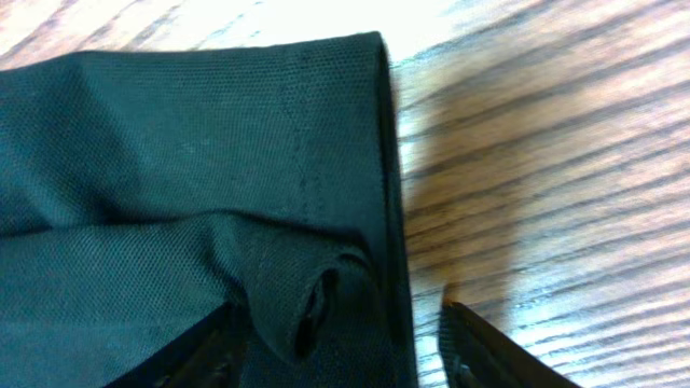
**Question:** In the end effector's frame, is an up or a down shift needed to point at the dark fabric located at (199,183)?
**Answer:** To aim directly at the dark fabric located at (199,183), the end effector must shift, in its own frame, up.

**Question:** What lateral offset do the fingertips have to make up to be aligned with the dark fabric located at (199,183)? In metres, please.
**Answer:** Compared with the fingertips, the dark fabric sits off to the side by 0.038 metres left.

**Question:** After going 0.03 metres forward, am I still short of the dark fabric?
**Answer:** no

